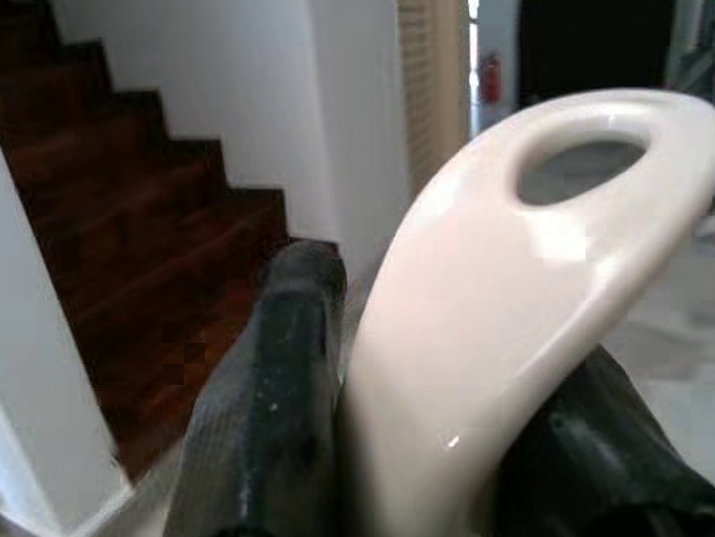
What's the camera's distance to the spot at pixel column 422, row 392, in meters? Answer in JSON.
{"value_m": 0.058}
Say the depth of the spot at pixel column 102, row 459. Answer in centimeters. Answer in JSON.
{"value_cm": 92.7}
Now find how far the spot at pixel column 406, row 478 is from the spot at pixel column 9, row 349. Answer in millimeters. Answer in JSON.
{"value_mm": 892}
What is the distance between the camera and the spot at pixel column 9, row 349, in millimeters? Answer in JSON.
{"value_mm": 771}
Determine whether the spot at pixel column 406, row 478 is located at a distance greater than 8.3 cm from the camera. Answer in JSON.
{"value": false}
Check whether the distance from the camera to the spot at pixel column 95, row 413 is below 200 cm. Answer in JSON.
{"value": true}
